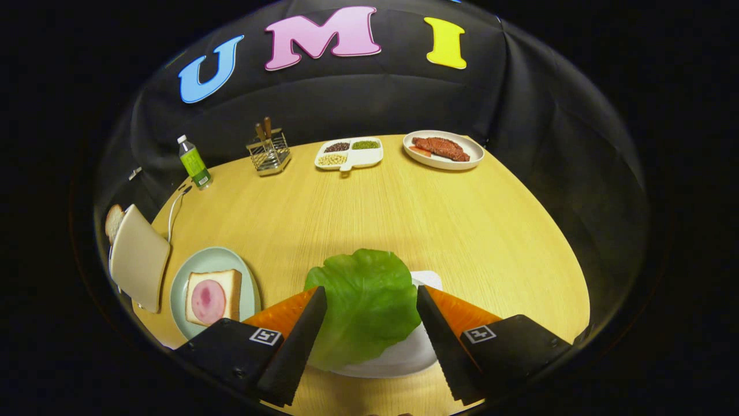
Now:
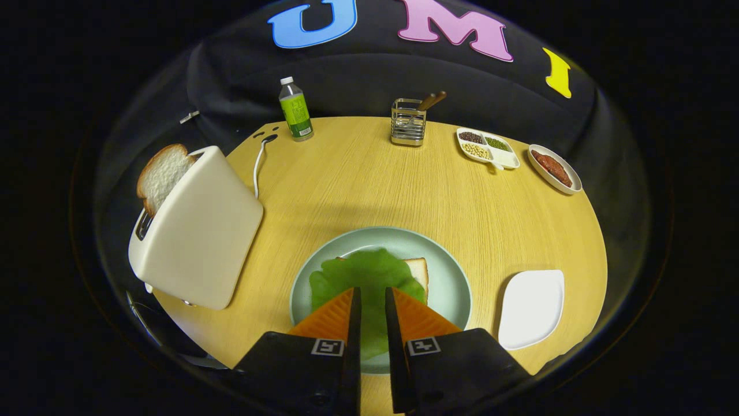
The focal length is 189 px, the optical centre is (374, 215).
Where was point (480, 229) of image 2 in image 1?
[302, 238]
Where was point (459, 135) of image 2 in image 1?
[324, 149]
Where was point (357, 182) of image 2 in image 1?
[221, 217]
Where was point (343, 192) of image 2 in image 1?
[212, 226]
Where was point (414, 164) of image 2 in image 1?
[268, 191]
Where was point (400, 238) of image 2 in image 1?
[219, 256]
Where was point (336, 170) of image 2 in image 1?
[214, 210]
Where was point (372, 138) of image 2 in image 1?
[248, 175]
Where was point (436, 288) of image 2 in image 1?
[245, 298]
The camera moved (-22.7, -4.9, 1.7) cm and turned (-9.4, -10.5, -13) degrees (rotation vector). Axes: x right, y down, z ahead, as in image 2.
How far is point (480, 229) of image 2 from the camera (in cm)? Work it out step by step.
Same point in image 1: (302, 238)
Lens distortion: too large to triangulate
Estimated depth ≈ 26.9 cm
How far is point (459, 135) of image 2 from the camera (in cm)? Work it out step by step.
Same point in image 1: (324, 149)
Lens distortion: too large to triangulate
Estimated depth ≈ 43.1 cm
